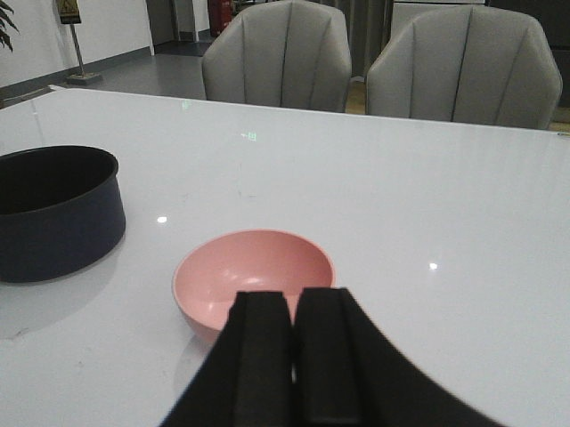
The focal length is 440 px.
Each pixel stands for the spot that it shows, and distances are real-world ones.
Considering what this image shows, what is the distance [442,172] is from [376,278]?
11.38 inches

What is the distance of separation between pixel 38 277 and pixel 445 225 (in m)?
0.457

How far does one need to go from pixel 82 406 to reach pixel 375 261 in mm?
302

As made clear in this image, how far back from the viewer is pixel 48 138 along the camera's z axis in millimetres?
810

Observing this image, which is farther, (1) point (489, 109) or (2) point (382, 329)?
(1) point (489, 109)

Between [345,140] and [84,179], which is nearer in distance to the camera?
[84,179]

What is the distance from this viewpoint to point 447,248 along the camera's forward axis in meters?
0.496

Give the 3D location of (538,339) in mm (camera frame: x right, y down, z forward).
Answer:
(220, 117, 380)

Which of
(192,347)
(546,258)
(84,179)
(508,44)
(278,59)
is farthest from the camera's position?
(278,59)

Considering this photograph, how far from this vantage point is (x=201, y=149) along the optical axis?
2.473 ft

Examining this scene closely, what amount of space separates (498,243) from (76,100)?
925mm

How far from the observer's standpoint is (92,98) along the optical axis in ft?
3.368

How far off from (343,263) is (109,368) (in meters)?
0.246

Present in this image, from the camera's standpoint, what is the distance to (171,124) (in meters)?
0.868

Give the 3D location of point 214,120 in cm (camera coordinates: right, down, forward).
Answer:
(-13.8, -16.8, 88.6)

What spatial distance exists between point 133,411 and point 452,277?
0.321m

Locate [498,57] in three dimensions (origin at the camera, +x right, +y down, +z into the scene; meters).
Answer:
(0.569, -0.385, 1.165)

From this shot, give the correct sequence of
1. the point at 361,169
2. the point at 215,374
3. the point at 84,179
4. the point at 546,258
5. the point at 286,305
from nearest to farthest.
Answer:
the point at 215,374, the point at 286,305, the point at 546,258, the point at 84,179, the point at 361,169

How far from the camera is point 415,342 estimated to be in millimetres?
378

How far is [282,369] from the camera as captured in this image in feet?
0.280

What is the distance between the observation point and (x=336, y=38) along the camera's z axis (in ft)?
4.231

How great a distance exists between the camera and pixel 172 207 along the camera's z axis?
58.0 centimetres

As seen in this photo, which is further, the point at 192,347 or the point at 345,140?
the point at 345,140
